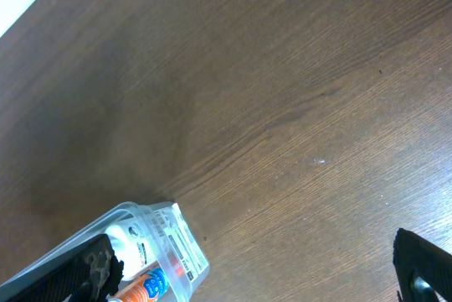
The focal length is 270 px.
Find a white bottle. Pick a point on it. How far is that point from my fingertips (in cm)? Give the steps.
Where the fingertips would meet: at (242, 249), depth ≈ 9.5 cm
White bottle: at (130, 244), depth ≈ 28.8 cm
Forward = object depth - fingertip depth = 28.8 - 9.5 = 19.3 cm
Right of the fingertips ≈ -11.9 cm
Down from the fingertips ≈ 6.6 cm
Total distance = √(forward² + right² + down²) = √(19.3² + (-11.9)² + 6.6²) = 23.6 cm
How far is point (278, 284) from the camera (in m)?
0.340
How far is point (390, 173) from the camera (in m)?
0.311
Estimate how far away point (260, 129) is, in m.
0.351
